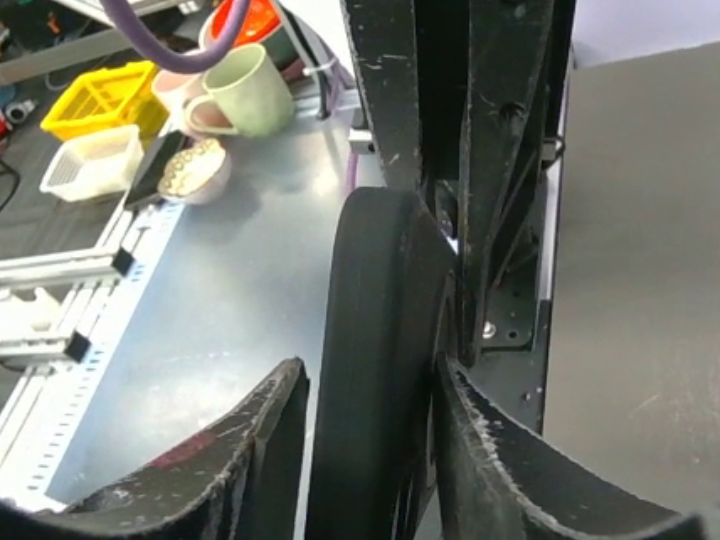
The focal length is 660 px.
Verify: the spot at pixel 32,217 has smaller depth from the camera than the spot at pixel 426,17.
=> No
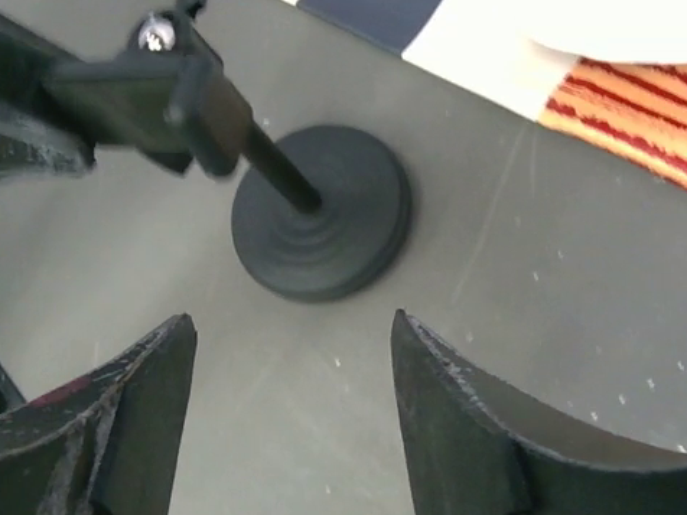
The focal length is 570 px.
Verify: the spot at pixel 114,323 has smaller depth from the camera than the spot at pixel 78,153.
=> No
